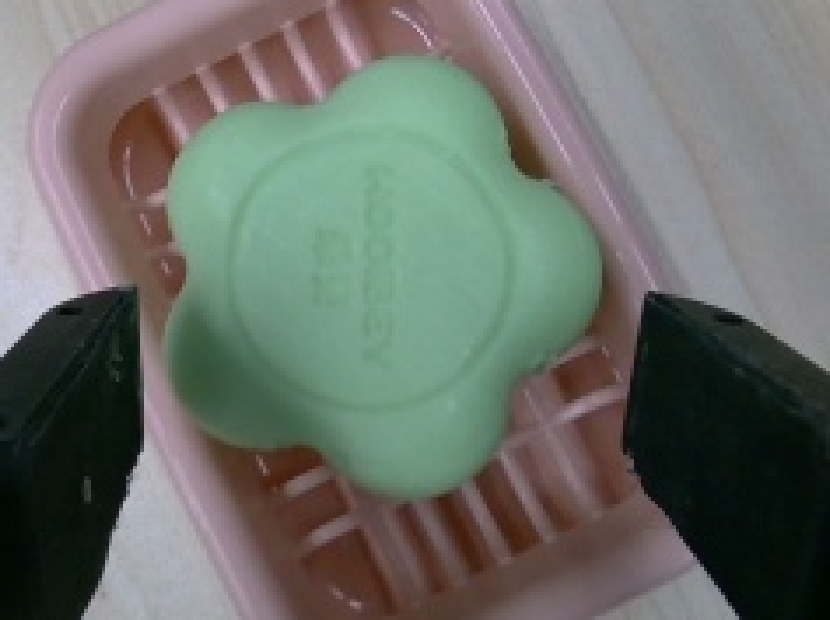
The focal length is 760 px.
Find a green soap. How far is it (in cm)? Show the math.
Pixel: (390, 288)
Endpoints: (210, 122), (507, 419)
Apparent span = sqrt((507 - 210)^2 + (419 - 122)^2) = 420 px
Actual span ≈ 6.0 cm
Distance from the camera = focal length * actual span / apparent span = 760 * 6.0 / 420 = 10.9 cm
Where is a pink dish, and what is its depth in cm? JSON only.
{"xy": [390, 593], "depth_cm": 13.4}
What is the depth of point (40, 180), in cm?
12.9
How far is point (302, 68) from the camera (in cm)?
13.7
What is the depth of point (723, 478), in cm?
7.9
